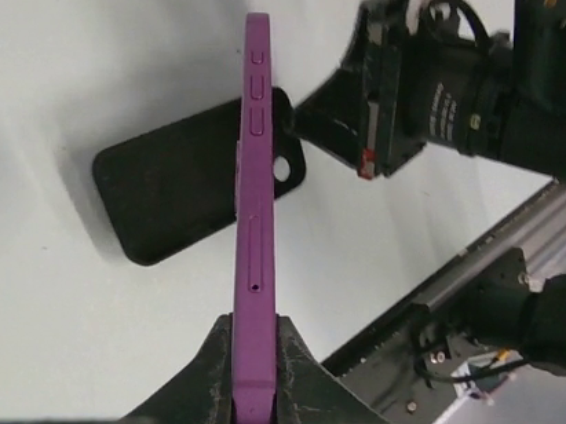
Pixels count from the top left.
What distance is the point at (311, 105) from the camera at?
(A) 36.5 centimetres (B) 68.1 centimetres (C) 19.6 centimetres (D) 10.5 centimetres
(A)
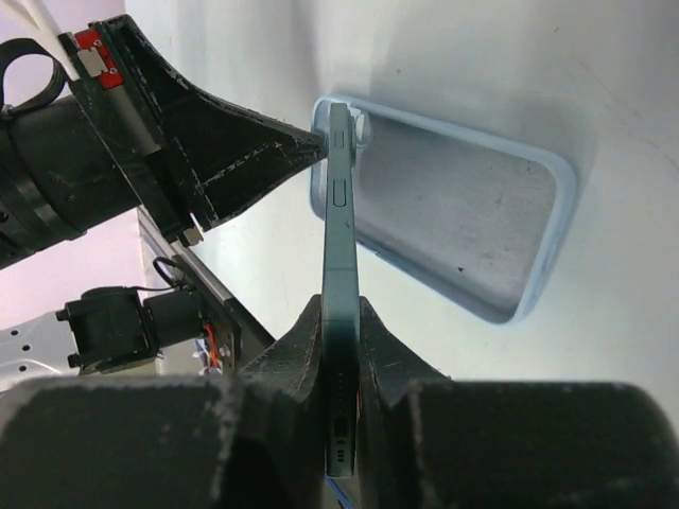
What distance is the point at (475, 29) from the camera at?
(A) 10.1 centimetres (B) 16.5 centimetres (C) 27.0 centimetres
(B)
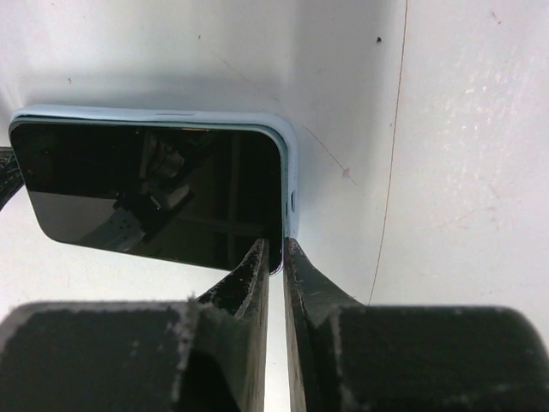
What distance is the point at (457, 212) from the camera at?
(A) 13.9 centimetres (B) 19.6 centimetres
(A)
